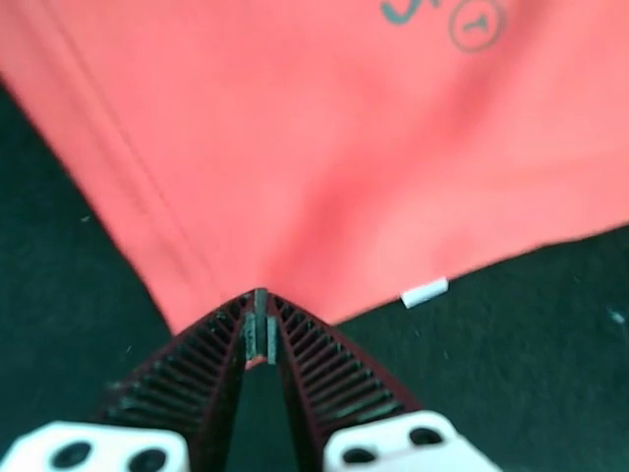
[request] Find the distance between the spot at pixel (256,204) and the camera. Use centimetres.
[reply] 12.6 cm or so.
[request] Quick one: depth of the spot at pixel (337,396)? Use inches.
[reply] 3.4 in, roughly.
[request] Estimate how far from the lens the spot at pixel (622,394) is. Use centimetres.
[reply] The depth is 15.0 cm.
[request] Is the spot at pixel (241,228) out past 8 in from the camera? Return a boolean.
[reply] false
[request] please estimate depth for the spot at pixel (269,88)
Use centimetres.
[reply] About 11.7 cm.
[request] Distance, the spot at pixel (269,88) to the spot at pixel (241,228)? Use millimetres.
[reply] About 39 mm, straight-line.
